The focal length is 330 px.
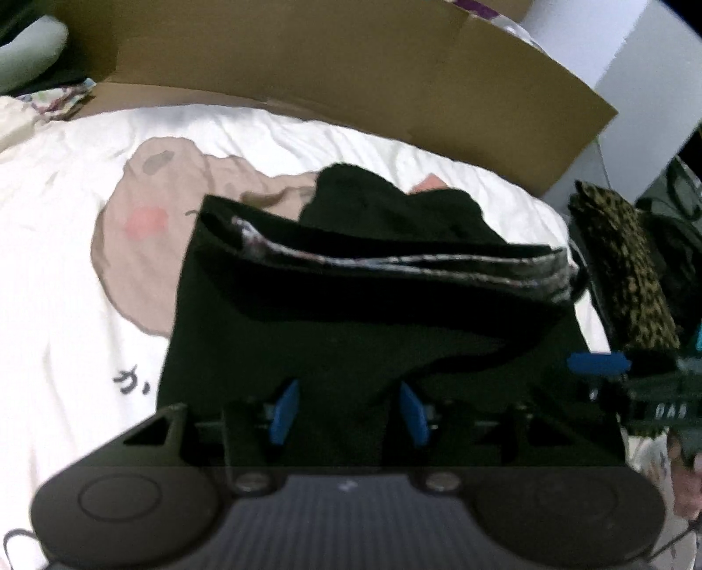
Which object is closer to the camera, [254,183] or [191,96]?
[254,183]

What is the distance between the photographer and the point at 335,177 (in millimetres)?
222

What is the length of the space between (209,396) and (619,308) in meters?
0.412

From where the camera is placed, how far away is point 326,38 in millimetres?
299

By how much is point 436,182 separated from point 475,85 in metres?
0.150

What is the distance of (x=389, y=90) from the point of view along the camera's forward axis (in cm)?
34.9

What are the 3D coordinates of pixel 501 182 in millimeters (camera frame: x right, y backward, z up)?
(207, -377, 169)

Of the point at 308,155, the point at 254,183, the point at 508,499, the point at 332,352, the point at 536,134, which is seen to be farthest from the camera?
the point at 536,134

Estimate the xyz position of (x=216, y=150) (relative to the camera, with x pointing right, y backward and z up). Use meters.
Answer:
(-0.121, -0.253, 0.144)

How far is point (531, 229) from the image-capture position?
343 millimetres

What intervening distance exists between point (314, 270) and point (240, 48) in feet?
1.318

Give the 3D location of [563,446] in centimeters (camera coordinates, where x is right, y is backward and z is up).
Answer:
(5.6, -6.4, -3.6)

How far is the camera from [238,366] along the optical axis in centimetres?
13.9

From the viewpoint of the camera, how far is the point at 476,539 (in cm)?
4.0

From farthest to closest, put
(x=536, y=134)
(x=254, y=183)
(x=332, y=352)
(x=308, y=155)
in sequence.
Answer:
(x=536, y=134)
(x=308, y=155)
(x=254, y=183)
(x=332, y=352)

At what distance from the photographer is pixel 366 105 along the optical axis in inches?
14.72

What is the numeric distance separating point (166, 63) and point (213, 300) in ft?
1.493

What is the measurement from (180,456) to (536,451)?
0.090 metres

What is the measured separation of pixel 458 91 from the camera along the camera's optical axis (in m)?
0.325

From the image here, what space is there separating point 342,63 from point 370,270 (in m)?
0.349

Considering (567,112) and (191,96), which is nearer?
(567,112)

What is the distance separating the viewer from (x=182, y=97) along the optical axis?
0.344 metres
